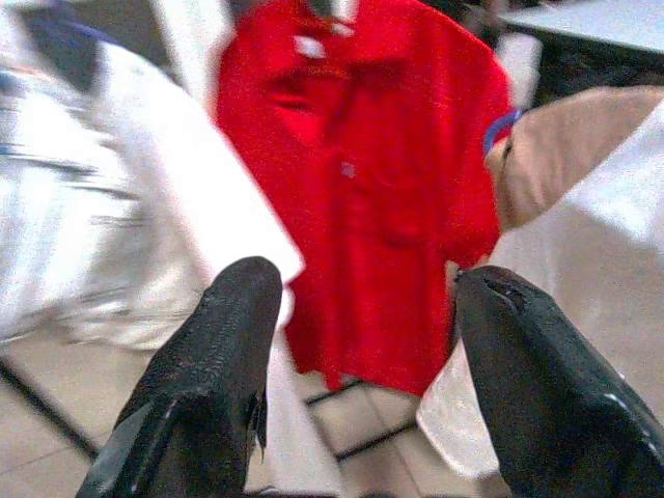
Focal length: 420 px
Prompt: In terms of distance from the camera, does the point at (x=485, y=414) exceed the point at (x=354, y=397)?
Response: No

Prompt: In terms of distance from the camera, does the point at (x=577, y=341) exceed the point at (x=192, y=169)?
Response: No

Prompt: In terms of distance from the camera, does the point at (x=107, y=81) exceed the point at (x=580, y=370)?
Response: Yes

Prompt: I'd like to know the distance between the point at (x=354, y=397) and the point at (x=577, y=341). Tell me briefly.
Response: Estimated: 0.907 m.

